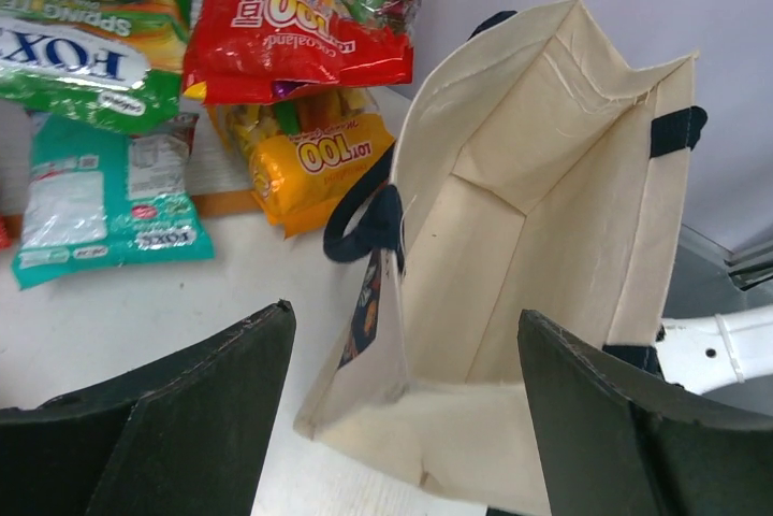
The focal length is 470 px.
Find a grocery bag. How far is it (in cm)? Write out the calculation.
Position in the image: (550, 137)
Endpoints: (400, 479), (604, 37)
Apparent size = √((604 - 400)² + (479 - 37)²) = 487 px
Physical size ≈ 39.0 cm
Depth = focal length × physical size / apparent size = 470 × 39.0 / 487 = 37.6 cm
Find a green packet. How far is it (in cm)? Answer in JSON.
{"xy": [78, 58], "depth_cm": 27.0}
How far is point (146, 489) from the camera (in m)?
0.07
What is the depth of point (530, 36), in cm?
32.6
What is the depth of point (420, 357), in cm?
46.1
